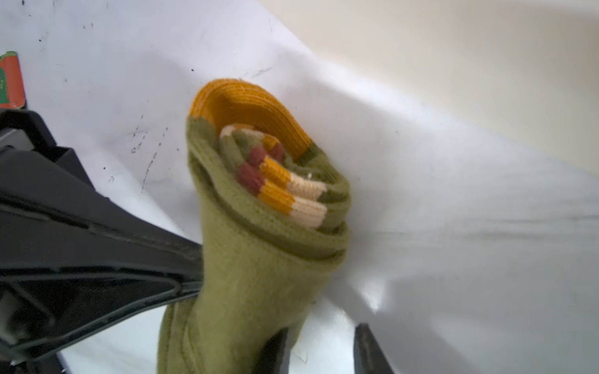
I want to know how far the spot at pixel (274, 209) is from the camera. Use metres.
Roughly 0.077 metres.
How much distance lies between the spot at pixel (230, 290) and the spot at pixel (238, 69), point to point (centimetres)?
Roughly 10.8 centimetres.
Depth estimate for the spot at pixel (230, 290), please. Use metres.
That's 0.077 metres.
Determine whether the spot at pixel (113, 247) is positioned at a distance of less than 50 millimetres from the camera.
Nope
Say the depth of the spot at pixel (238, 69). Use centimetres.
The depth is 14.3 centimetres.
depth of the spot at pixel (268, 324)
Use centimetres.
Somewhere near 7.9 centimetres.
